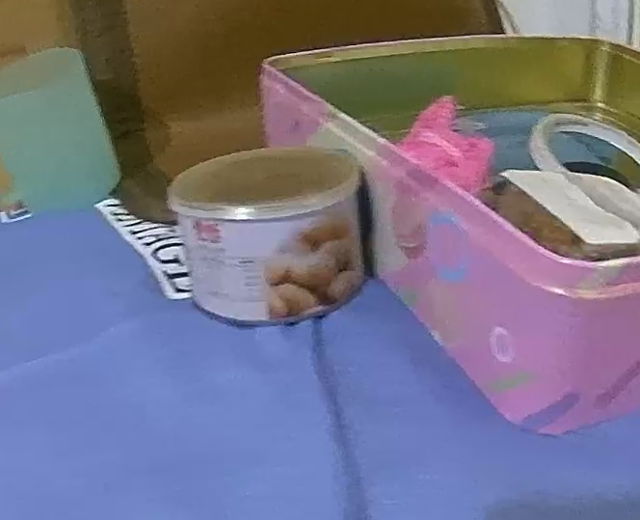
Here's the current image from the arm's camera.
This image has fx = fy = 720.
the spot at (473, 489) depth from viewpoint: 23 centimetres
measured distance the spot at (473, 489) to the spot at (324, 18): 44 centimetres
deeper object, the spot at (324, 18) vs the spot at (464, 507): The spot at (324, 18)
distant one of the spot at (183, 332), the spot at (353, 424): The spot at (183, 332)
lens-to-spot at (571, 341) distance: 23 centimetres
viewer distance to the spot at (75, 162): 46 centimetres
